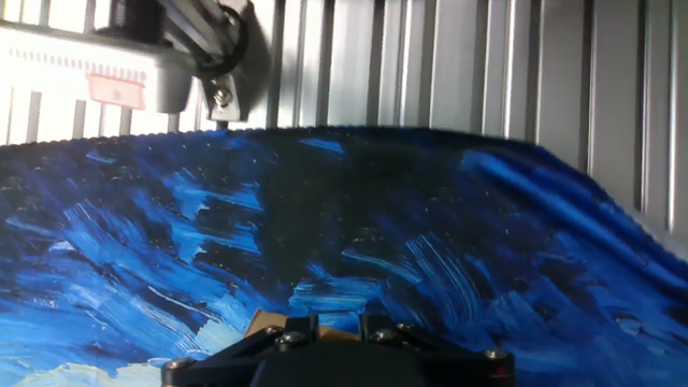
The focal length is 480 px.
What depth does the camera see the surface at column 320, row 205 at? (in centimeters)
~37.3 centimeters
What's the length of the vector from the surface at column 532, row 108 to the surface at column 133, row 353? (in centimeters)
~35.8 centimeters
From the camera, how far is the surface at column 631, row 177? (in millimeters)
~358 millimeters
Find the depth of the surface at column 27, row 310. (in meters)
~0.387 meters
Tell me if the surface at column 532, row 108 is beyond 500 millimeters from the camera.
no
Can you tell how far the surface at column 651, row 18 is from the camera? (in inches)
~14.3 inches
